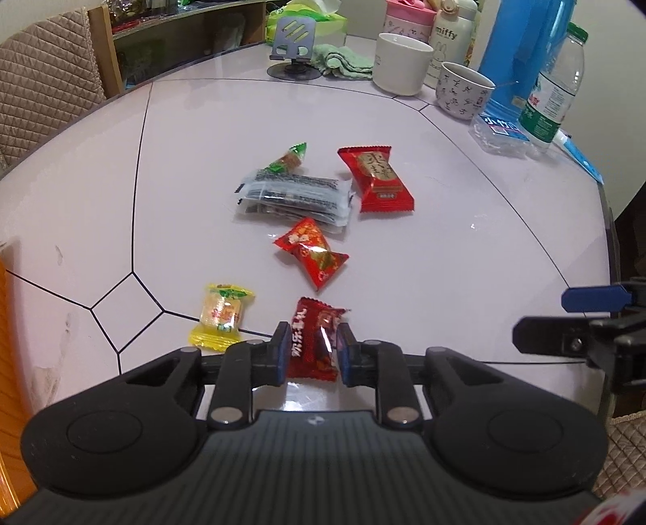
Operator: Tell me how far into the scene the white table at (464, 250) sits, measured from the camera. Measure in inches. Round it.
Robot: Around 9 in.
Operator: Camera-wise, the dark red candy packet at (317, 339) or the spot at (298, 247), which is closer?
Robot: The dark red candy packet at (317, 339).
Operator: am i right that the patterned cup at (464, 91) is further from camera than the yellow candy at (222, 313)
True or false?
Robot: True.
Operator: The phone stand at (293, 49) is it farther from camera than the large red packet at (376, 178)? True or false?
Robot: True.
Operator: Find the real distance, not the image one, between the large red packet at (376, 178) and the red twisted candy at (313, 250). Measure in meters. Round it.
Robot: Around 0.08 m.
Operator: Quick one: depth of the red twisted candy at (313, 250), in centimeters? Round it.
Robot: Around 20 cm.
